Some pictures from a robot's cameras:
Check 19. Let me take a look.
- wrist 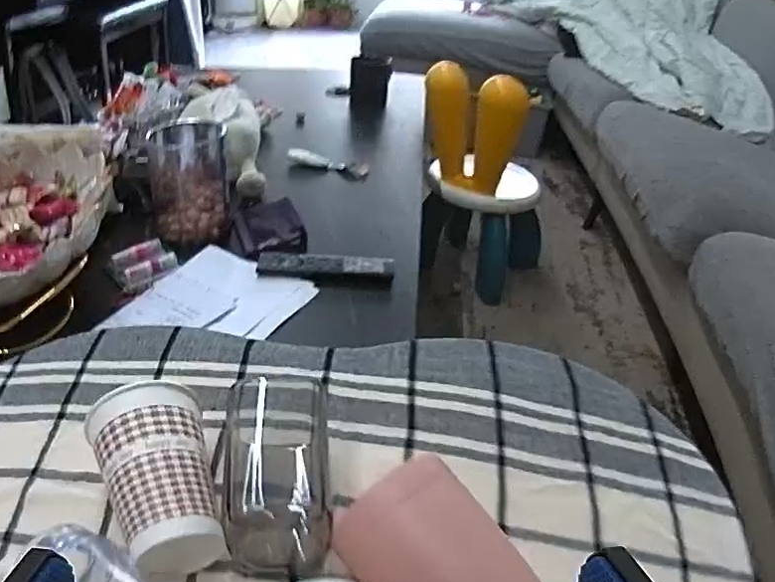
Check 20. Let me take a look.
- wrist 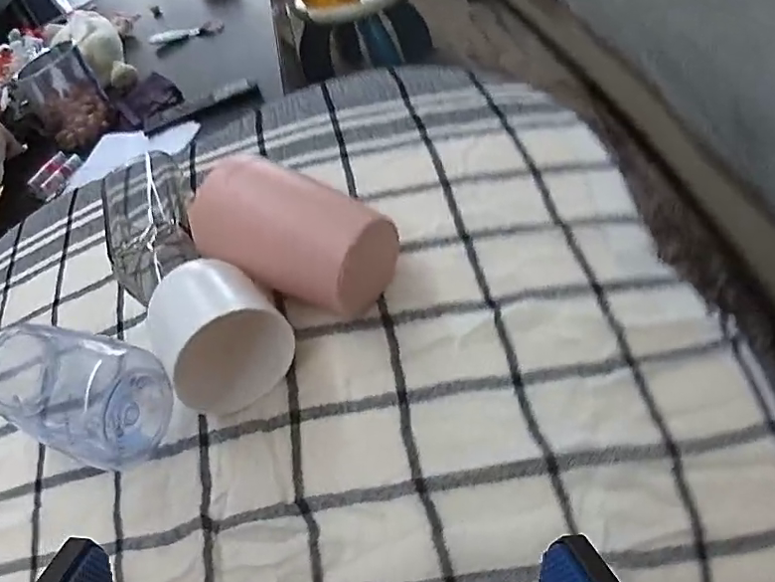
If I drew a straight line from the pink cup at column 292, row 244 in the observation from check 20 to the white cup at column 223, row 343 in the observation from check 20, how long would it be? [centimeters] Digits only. 6.5
